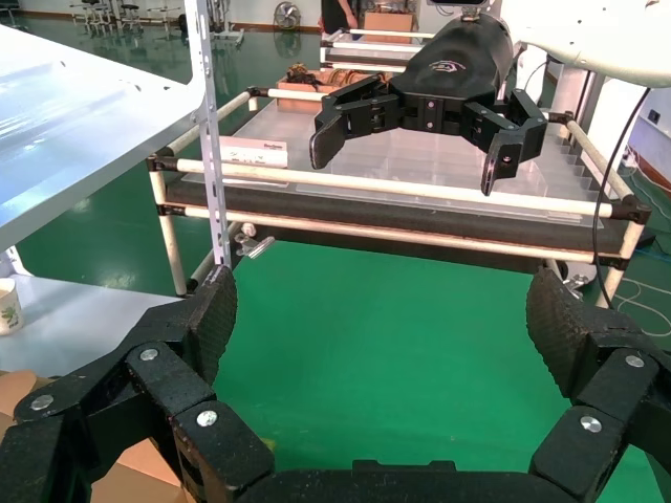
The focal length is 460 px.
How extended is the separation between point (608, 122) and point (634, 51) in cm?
118.8

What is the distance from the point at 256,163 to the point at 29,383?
751 millimetres

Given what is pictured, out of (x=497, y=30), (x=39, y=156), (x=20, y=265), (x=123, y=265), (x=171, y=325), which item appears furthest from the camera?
(x=123, y=265)

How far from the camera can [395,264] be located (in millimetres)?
839

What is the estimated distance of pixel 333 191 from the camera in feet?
3.630

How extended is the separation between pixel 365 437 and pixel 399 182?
609mm

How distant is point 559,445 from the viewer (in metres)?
0.077

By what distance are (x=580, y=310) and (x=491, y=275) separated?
2.374 feet

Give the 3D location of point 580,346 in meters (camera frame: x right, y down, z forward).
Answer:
(0.066, 0.026, 0.119)

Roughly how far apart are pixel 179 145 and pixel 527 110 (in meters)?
1.017

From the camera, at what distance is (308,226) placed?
3.586 feet

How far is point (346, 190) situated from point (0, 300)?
710 millimetres

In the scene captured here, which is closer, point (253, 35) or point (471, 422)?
point (471, 422)

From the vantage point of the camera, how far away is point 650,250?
2.479 meters

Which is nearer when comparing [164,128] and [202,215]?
[164,128]

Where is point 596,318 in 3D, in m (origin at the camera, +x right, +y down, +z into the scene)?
(0.072, 0.019, 0.122)

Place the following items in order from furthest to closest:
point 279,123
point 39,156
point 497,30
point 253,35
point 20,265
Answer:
point 253,35
point 279,123
point 20,265
point 39,156
point 497,30

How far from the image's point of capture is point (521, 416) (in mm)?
567

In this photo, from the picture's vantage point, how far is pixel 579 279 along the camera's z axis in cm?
104.2

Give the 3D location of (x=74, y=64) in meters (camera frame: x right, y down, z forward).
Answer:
(-0.381, -0.274, 0.688)

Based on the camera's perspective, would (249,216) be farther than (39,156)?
Yes

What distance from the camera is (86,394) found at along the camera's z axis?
9.8 cm

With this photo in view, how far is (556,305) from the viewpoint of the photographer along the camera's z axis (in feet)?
0.437
